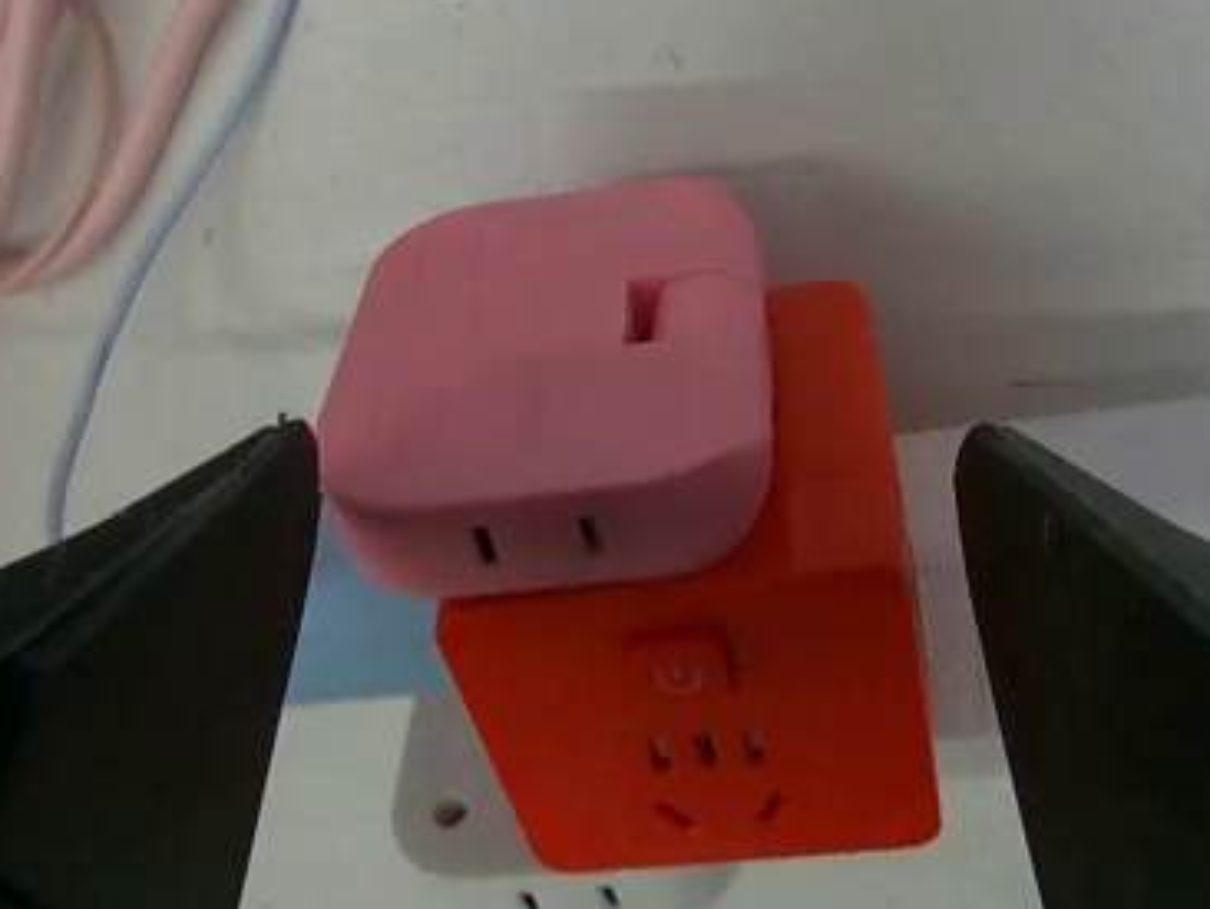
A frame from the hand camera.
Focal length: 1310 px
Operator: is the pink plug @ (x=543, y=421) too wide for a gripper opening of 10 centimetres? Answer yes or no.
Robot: No.
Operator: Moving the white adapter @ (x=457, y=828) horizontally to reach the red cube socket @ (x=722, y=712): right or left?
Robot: Right.
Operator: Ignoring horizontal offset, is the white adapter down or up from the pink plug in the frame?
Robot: Down.
